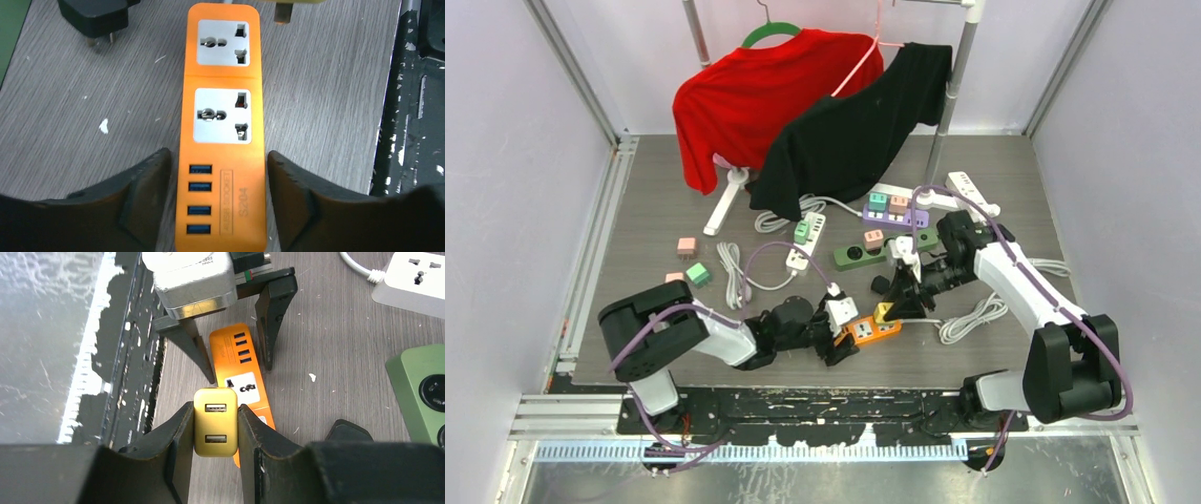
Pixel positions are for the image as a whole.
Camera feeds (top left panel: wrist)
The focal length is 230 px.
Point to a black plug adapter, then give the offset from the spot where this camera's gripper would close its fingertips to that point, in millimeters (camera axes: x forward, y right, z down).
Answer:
[96, 17], offset (-11, -75, -85)

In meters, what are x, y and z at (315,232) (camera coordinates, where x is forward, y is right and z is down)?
(0.072, 0.030, 0.034)

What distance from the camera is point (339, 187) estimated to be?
0.085 meters

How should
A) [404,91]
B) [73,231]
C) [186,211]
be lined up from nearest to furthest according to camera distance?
1. [73,231]
2. [186,211]
3. [404,91]

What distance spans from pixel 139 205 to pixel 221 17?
0.407 feet

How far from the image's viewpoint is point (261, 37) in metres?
0.184

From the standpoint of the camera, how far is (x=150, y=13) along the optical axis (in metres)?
0.185

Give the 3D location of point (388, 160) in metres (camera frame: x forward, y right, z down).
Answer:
(0.164, 0.122, 0.024)

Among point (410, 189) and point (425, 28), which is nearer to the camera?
point (410, 189)

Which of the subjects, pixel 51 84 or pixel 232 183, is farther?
pixel 51 84

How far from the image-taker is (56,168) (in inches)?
5.91

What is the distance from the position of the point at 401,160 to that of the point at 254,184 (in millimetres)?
121

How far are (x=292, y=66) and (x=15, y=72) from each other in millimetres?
209

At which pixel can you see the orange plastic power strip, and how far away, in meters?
(221, 132), 0.130 meters

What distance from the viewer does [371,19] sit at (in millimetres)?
195

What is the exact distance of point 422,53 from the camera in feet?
0.613

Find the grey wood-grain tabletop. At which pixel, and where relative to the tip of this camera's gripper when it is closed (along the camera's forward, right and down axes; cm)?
(325, 105), offset (2.3, 8.1, -3.5)

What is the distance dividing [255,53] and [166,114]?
0.075m

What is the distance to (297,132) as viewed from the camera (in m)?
0.165

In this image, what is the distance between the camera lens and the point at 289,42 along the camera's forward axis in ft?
0.605
